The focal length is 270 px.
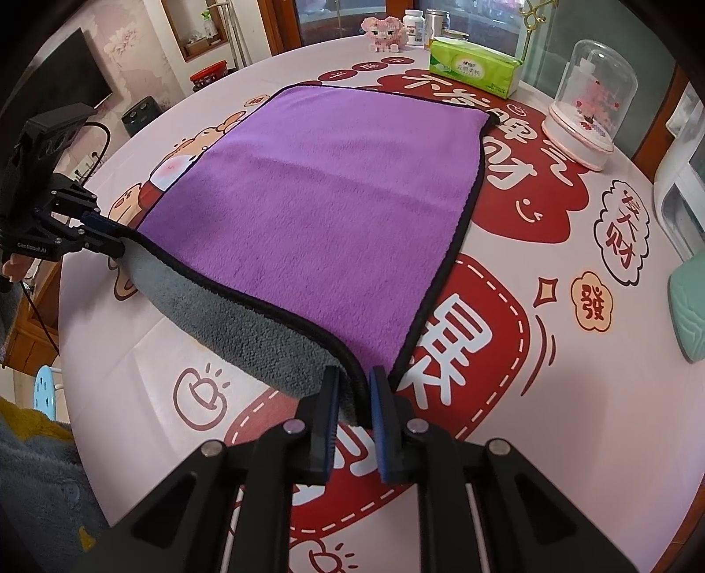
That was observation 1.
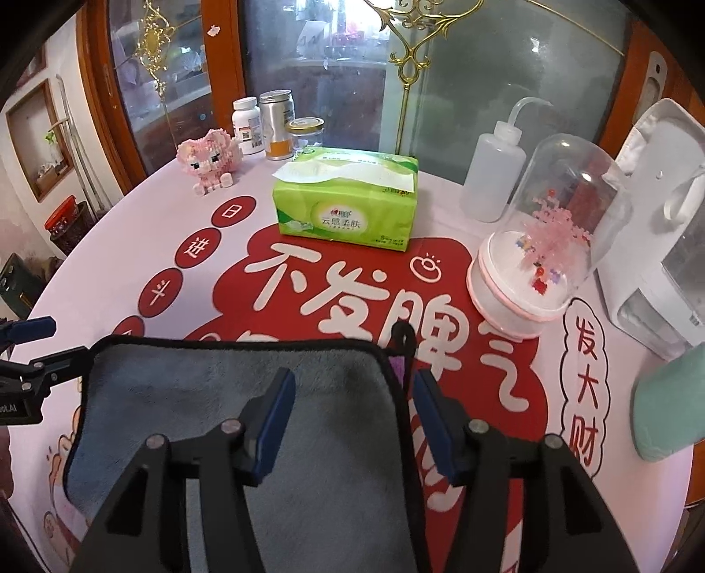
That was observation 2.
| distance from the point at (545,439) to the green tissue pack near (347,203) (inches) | 8.7 |
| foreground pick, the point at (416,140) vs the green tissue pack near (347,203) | green tissue pack near (347,203) |
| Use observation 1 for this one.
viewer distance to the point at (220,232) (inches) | 7.6 |
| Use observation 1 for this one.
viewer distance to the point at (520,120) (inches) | 9.6 |
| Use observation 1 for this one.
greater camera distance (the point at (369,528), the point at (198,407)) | point at (198,407) |
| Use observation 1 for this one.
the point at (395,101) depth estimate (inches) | 9.9 |
